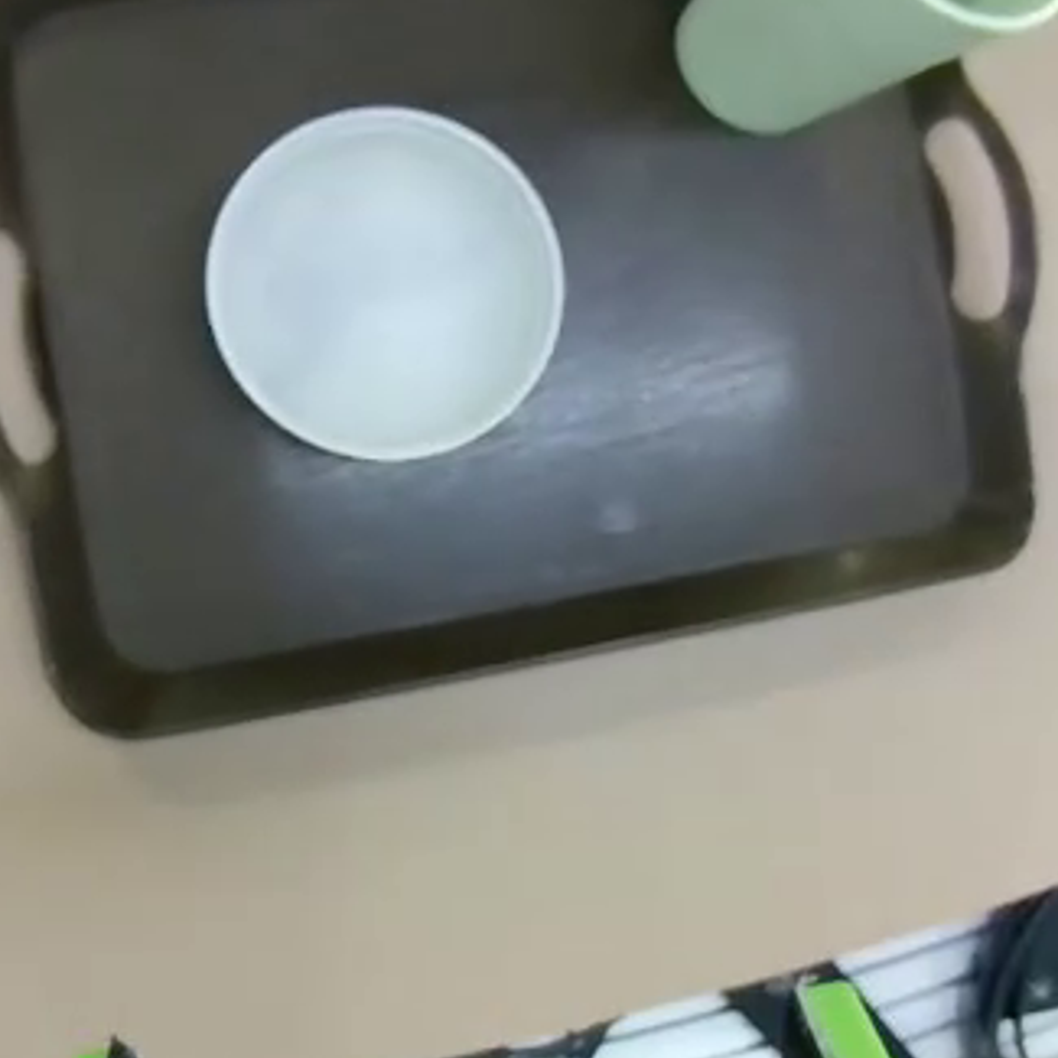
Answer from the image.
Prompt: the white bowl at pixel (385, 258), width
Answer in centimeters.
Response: 13.1

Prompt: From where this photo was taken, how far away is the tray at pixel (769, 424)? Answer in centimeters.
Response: 47.1

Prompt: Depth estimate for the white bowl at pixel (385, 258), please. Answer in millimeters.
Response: 410

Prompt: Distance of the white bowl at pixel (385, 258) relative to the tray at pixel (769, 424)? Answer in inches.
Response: 7.0

